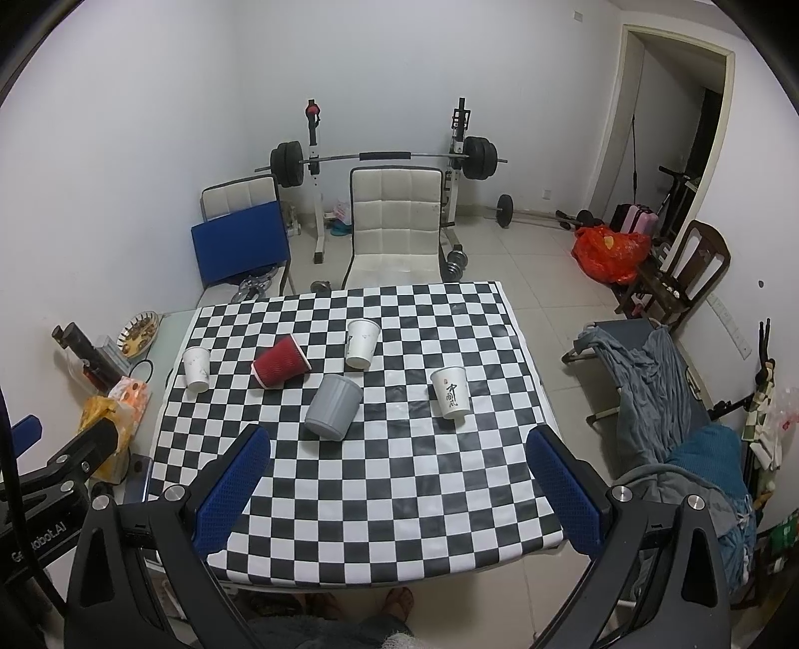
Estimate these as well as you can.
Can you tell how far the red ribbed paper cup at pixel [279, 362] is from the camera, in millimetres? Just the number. 626
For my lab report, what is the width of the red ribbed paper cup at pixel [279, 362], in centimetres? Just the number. 8.5
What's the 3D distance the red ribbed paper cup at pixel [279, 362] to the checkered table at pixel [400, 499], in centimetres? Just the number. 37.4
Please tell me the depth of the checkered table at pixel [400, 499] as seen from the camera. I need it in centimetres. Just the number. 51.9
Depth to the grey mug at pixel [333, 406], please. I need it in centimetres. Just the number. 55.5
